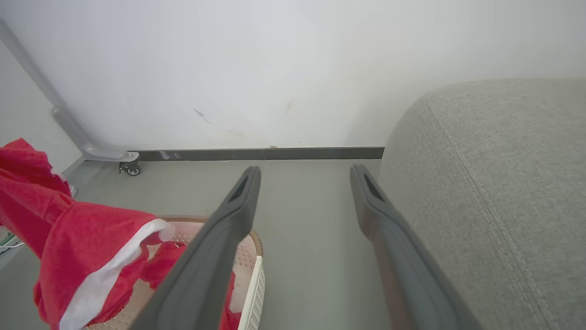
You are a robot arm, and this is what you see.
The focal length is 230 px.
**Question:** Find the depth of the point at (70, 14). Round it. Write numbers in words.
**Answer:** Forty-nine centimetres.

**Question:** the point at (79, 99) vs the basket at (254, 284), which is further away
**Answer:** The point at (79, 99).

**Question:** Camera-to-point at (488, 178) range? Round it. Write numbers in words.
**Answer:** Nineteen centimetres.

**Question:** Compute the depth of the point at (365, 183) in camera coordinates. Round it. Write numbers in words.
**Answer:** Nine centimetres.

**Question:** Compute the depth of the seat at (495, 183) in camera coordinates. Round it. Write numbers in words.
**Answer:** Eighteen centimetres.

